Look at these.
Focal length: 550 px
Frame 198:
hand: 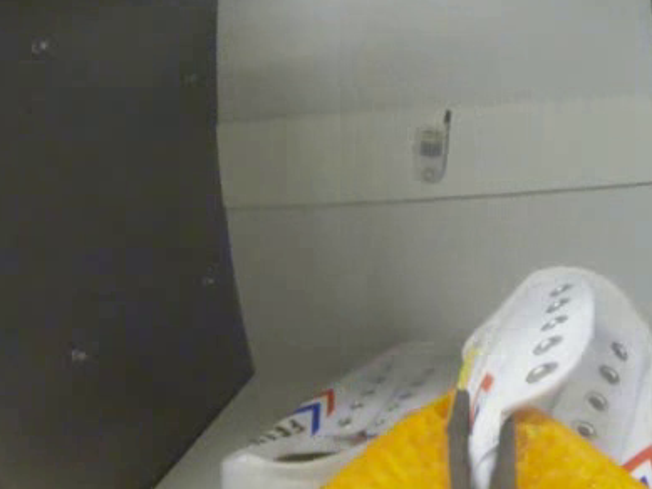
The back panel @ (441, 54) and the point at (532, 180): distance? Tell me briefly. Looks like 125 millimetres.
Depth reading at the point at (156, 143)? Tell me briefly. Around 328 millimetres.
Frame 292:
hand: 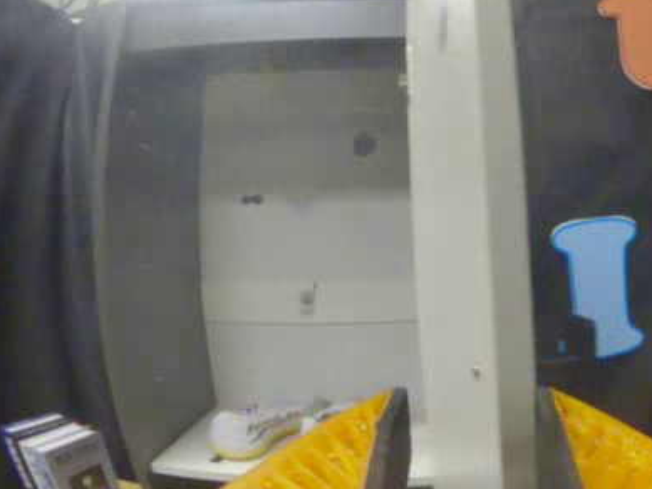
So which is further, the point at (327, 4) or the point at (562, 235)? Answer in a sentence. The point at (562, 235), it's more distant.
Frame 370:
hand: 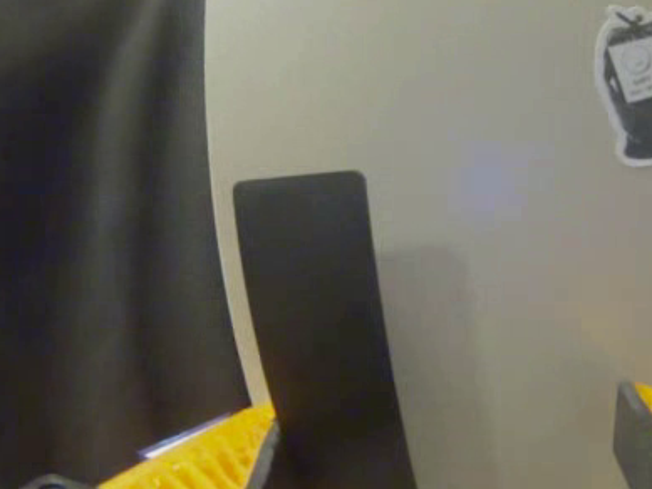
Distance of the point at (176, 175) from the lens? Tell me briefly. 897 millimetres from the camera.
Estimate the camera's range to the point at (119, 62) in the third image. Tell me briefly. 796 millimetres.
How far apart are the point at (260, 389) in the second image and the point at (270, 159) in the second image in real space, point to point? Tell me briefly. About 412 millimetres.
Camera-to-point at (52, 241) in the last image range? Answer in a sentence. The point at (52, 241) in the last image sits about 725 millimetres away.
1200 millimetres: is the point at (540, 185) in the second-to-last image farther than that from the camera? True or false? false
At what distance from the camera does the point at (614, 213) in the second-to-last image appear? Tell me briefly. 877 millimetres.
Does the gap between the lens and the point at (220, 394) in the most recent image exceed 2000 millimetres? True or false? false
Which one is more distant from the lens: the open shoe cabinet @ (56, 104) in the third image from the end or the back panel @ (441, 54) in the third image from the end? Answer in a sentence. It's the back panel.
